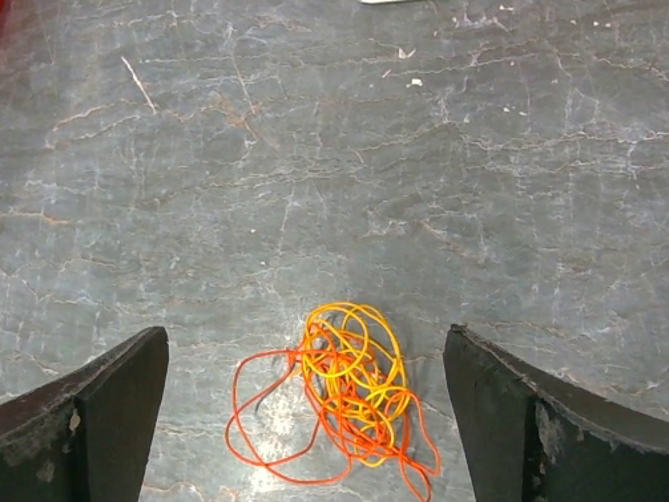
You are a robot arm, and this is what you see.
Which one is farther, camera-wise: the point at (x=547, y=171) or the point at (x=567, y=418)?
point at (x=547, y=171)
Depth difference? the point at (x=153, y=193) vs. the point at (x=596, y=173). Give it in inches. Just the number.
3.2
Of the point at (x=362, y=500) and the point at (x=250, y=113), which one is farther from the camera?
point at (x=250, y=113)
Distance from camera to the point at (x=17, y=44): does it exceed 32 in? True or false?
False.
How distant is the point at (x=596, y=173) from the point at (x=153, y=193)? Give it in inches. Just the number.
12.4
